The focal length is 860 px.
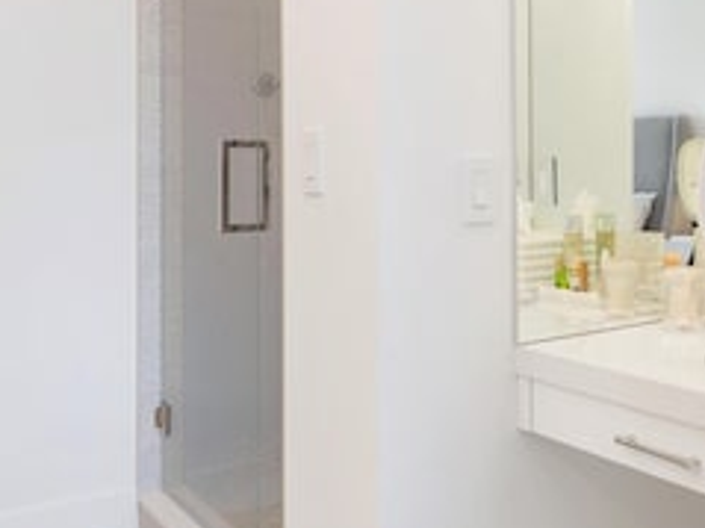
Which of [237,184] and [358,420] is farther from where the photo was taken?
[237,184]

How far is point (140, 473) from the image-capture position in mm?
2881

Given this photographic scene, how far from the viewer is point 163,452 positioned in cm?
290

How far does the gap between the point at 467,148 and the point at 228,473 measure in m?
1.43

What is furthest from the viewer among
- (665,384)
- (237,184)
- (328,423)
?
(237,184)

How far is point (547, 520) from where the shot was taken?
1.72 metres

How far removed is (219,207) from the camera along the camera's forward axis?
2570mm

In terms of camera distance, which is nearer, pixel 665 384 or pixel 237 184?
pixel 665 384

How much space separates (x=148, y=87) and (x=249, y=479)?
125 centimetres

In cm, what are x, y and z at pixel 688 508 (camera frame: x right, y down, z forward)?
(77, 55, 192)

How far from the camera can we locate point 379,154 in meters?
1.46

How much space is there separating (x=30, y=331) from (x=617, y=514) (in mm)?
1769

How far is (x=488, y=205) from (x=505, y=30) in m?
0.34

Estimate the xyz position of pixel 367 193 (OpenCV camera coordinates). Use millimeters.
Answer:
(33, -129, 1504)

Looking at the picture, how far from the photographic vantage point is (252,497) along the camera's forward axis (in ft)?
7.89

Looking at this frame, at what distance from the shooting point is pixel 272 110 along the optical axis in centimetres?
222

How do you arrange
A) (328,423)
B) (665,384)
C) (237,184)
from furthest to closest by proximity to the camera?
(237,184) → (328,423) → (665,384)

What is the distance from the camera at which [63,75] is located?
267 cm

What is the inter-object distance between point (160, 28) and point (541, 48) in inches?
56.4

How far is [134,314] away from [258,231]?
681mm

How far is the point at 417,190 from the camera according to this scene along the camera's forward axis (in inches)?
59.4

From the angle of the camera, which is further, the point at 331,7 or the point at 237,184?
the point at 237,184

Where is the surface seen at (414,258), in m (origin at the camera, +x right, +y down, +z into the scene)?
(0.12, -0.02, 1.52)
